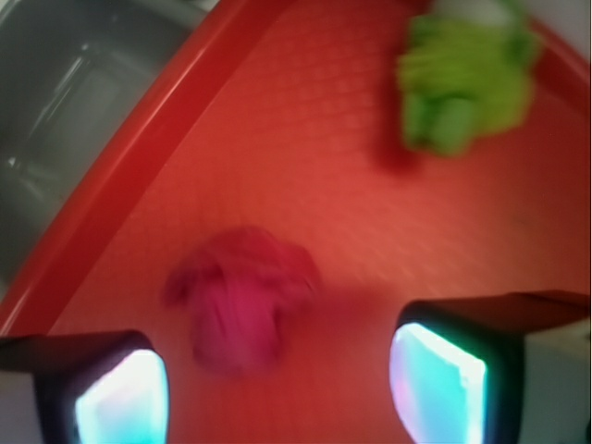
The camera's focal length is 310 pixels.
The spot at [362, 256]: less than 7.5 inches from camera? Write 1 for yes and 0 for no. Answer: 1
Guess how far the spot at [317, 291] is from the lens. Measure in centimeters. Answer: 11.5 centimeters from the camera.
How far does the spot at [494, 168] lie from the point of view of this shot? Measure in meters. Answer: Estimated at 0.113 meters.
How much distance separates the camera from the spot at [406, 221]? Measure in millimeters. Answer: The depth is 114 millimeters.
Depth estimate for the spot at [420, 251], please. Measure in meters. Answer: Somewhere near 0.113 meters.
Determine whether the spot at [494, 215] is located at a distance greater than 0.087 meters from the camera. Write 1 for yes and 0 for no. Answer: 1
